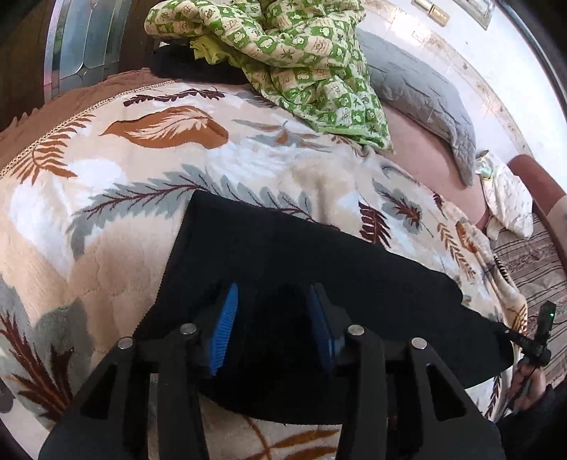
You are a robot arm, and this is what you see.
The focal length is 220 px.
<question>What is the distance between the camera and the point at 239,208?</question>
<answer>It's roughly 5.7 inches from the lens.</answer>
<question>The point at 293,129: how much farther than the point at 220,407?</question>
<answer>10.9 inches, approximately.</answer>
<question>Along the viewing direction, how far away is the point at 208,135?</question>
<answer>Somewhere near 9.0 inches.</answer>
